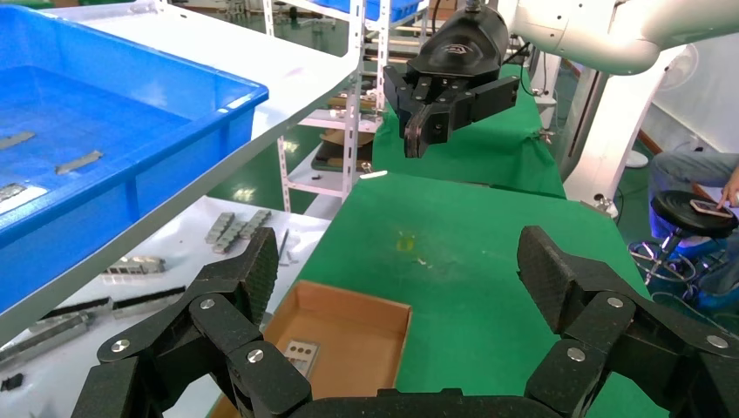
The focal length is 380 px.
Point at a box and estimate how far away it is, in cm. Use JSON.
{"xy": [349, 334], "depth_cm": 56.1}
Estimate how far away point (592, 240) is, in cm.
78.9
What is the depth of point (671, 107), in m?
3.049
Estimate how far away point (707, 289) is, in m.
1.816
